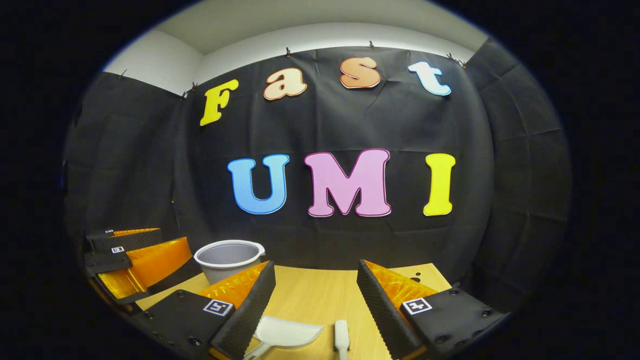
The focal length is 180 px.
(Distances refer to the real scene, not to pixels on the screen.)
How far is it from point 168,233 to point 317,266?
753 millimetres

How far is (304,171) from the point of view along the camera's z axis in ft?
1.73

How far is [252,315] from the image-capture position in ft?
0.23

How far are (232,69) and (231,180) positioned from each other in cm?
56.2

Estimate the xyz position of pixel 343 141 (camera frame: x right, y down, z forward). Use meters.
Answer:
(0.069, -0.125, 0.484)

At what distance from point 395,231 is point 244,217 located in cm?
52.5

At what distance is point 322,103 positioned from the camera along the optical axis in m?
0.47

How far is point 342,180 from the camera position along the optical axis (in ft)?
1.64

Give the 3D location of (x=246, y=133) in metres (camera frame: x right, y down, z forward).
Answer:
(-0.249, -0.185, 0.540)

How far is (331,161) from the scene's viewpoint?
1.635 ft

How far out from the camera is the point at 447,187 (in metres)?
0.44

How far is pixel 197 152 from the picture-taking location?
1.904ft

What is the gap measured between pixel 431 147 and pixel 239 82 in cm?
72.0

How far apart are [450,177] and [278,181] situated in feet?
1.83

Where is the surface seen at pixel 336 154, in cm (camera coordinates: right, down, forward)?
(4.9, -8.3, 49.6)

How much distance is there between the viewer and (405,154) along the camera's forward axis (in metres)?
0.45

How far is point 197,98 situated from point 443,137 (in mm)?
974

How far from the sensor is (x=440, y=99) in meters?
0.41
